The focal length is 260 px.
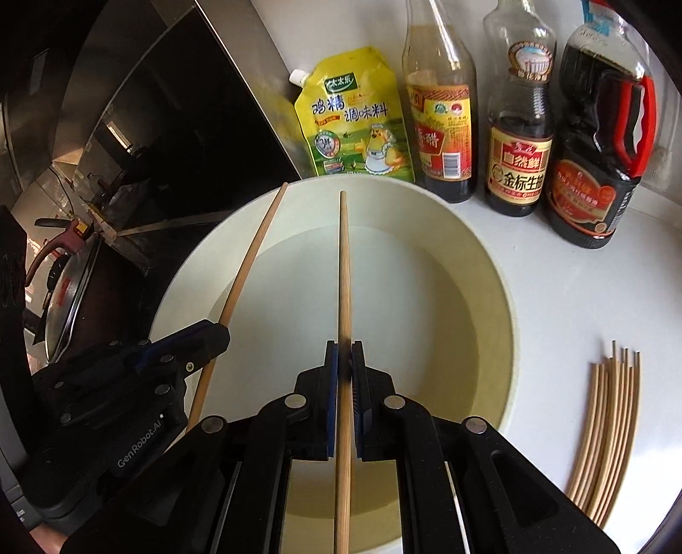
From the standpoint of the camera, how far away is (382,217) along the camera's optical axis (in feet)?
0.737

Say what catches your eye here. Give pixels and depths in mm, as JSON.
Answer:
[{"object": "white desk", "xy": [567, 298], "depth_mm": 173}]

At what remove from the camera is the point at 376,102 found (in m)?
0.229

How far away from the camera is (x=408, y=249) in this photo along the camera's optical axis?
0.220 meters

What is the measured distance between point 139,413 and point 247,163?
0.984ft

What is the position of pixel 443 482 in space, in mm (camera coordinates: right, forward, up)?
(22, 43, -42)

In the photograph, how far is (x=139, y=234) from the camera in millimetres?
551

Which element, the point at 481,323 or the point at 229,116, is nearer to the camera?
the point at 481,323

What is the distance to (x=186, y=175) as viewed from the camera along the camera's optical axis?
0.325m

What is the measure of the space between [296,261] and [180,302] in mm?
129

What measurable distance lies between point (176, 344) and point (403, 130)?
0.288 meters

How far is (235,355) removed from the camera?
22.6cm

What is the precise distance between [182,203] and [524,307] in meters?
0.530

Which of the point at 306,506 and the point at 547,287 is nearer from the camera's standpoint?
the point at 306,506

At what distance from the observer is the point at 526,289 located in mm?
193

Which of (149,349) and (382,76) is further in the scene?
(382,76)

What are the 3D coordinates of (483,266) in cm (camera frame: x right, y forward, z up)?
(8.6, 14.3, 1.4)

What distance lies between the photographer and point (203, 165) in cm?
29.9
